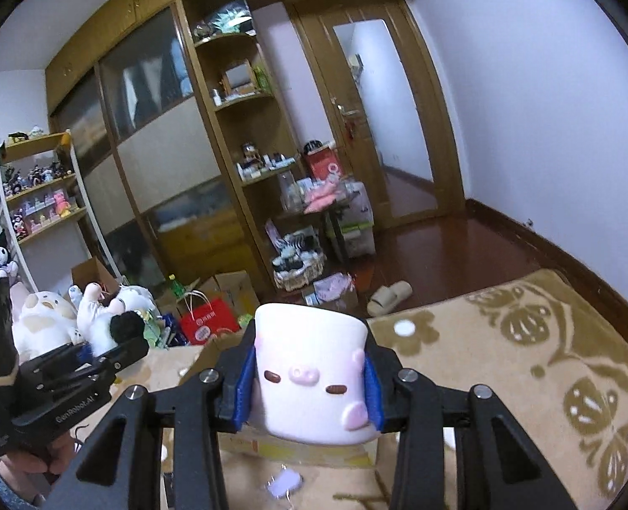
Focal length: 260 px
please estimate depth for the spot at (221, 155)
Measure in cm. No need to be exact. 118
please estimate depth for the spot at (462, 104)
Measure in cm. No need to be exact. 136
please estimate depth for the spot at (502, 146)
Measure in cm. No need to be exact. 113
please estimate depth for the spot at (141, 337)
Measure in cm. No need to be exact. 17
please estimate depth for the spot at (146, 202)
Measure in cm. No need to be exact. 129
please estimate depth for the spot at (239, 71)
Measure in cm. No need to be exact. 117
